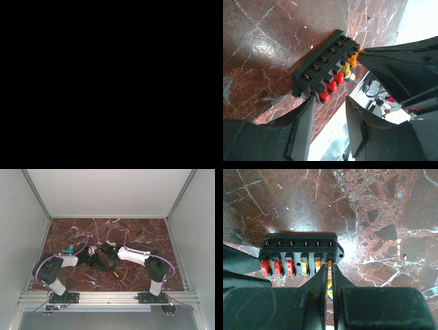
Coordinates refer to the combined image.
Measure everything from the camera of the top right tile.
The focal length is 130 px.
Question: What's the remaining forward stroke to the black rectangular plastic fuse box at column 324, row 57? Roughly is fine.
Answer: 4 centimeters along the approach axis.

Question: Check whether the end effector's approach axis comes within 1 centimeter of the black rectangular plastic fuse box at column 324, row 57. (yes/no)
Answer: no

